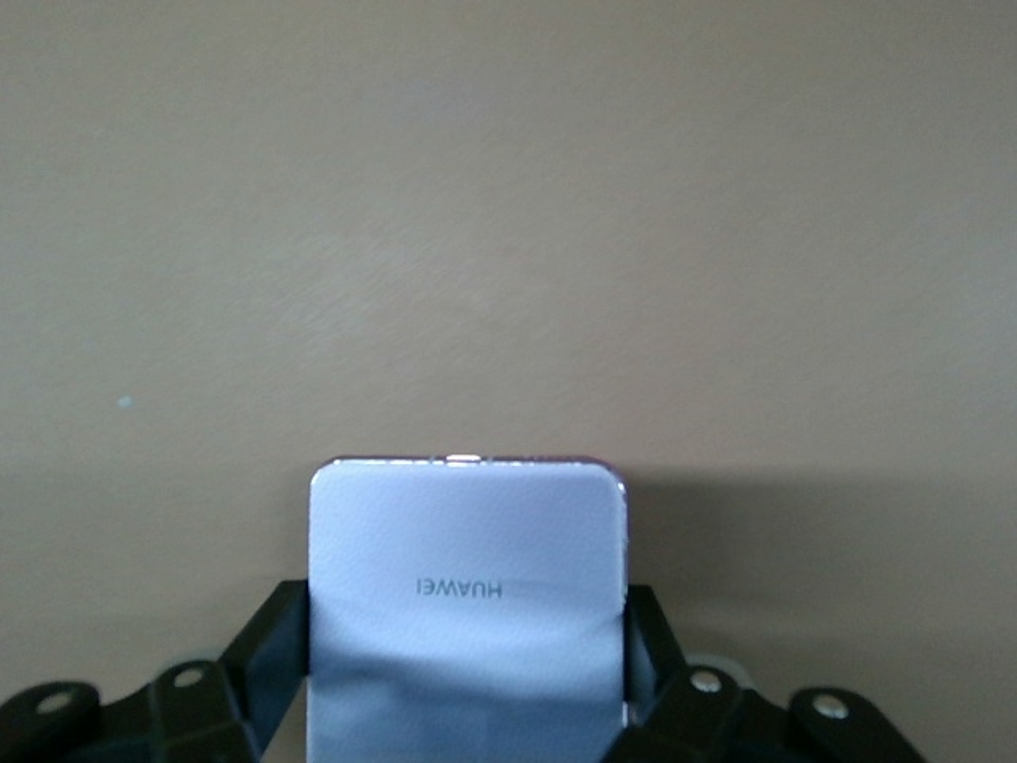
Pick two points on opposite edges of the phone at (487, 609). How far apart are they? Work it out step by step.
Actual span ≈ 7.0 cm
Endpoints: (310, 609), (623, 609)
Apparent span = 623 - 310 = 313 px
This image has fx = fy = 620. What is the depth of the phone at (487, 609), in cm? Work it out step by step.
Distance = focal length * actual span / apparent span = 620 * 7.0 / 313 = 13.9 cm
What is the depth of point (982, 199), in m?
0.162
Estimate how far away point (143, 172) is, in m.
0.171
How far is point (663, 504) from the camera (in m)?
0.161
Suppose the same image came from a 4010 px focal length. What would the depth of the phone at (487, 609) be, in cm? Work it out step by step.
Distance = focal length * actual span / apparent span = 4010 * 7.0 / 313 = 89.7 cm
